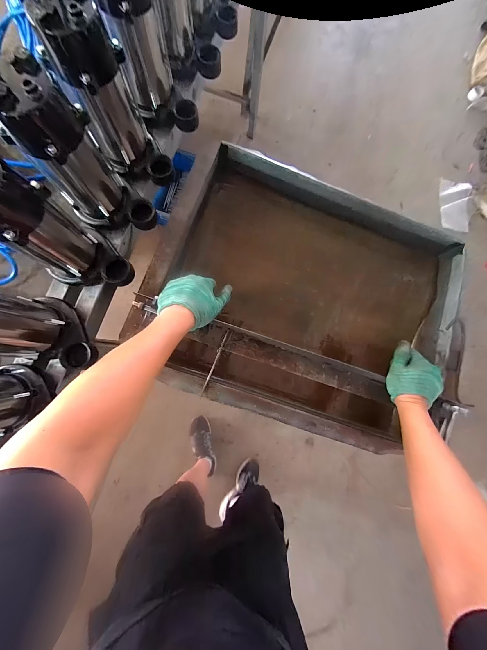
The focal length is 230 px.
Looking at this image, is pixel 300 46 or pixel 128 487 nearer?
pixel 128 487

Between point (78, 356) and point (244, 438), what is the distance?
3.503 ft

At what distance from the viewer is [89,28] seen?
30.2cm

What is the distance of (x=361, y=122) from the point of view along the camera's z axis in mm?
1613

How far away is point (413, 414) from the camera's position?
1.395ft

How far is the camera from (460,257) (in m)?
0.617

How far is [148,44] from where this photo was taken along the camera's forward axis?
1.391 ft

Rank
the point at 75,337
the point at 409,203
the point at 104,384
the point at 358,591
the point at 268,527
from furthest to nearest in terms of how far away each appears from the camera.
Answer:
1. the point at 409,203
2. the point at 358,591
3. the point at 268,527
4. the point at 75,337
5. the point at 104,384

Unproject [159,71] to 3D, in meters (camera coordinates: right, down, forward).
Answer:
(-0.173, -0.522, 0.468)

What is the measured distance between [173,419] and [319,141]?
6.687 ft

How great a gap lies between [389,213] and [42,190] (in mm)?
743

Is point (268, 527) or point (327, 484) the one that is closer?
point (268, 527)

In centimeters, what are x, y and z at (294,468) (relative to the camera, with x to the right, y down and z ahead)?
(29.2, 81.2, 129.1)

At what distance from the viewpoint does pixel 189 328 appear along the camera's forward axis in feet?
1.305

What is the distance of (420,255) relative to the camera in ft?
2.132

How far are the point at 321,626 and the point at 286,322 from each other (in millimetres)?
1519

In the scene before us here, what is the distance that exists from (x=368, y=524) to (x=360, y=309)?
3.858 ft

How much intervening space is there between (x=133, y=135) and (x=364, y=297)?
72.0 centimetres

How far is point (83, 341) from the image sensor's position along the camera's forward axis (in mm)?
434

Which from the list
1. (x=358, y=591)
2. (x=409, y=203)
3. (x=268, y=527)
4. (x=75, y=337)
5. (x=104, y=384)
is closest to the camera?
(x=104, y=384)

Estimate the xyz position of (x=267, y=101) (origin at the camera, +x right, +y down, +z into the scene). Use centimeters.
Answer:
(16.9, -159.5, 162.0)

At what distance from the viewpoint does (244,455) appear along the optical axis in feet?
4.152

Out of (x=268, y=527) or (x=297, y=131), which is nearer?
(x=268, y=527)
